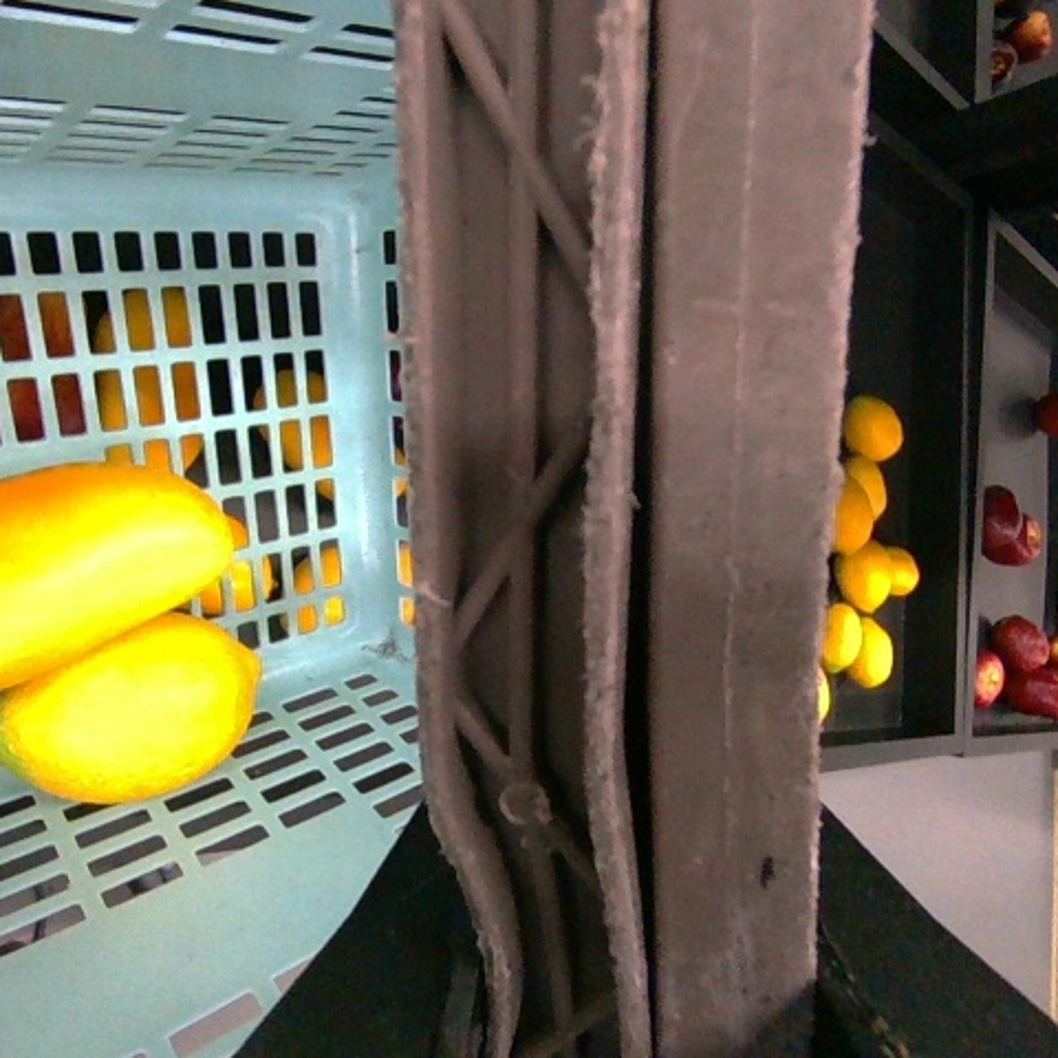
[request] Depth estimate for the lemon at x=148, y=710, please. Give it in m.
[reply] I'd say 0.275 metres.
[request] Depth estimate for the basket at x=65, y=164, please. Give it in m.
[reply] I'd say 0.272 metres.
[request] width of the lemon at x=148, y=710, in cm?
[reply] Probably around 5.3 centimetres.
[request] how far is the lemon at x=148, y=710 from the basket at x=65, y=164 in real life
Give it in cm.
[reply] Straight line: 17.3 centimetres.
